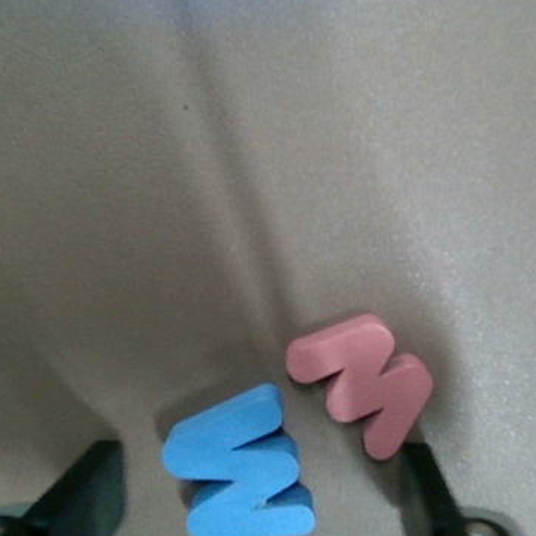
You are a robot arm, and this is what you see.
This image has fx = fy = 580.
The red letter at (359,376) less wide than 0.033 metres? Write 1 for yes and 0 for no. 1
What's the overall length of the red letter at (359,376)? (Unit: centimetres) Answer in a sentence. Physically, the red letter at (359,376) is about 3.2 centimetres in length.
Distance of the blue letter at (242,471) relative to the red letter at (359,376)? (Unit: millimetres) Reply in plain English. Straight-line distance, the red letter at (359,376) to the blue letter at (242,471): 36 millimetres.
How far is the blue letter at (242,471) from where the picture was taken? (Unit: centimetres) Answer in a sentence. The blue letter at (242,471) has a depth from the camera of 13.7 centimetres.
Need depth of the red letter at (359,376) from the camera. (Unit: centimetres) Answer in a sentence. The camera sees the red letter at (359,376) at a depth of 13.4 centimetres.
